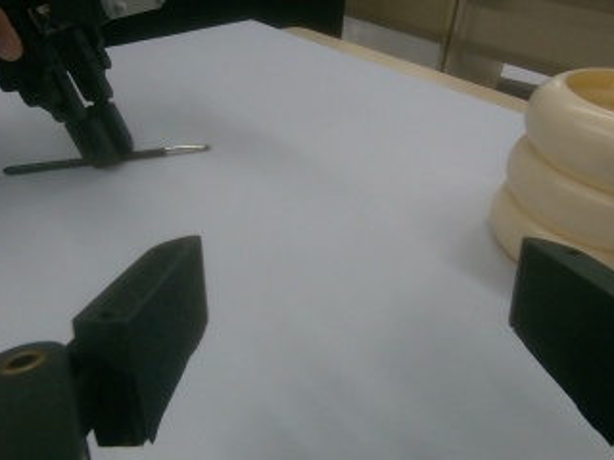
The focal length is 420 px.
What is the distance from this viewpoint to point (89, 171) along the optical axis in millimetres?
319

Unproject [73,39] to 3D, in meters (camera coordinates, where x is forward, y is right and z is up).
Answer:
(0.282, -0.156, 0.128)

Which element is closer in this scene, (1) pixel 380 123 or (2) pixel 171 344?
(2) pixel 171 344

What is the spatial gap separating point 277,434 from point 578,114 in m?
0.202

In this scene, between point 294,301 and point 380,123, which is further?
point 380,123

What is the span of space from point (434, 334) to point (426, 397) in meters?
0.036

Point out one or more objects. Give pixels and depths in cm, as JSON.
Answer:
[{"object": "brush", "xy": [173, 150], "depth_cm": 34.4}]

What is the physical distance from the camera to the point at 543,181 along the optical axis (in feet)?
0.711

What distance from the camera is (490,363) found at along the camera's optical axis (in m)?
0.202

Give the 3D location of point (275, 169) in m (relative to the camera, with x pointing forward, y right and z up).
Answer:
(0.328, -0.024, 0.047)

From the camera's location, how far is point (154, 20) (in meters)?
1.242

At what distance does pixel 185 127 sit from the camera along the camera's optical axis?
0.375 metres

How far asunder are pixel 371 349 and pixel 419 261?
73 mm

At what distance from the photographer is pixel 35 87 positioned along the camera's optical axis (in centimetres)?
26.3

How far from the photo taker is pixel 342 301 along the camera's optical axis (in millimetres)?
230

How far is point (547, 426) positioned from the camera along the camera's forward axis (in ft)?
0.584

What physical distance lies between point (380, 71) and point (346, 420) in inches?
16.54

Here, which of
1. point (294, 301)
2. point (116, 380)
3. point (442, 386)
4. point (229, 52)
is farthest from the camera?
point (229, 52)
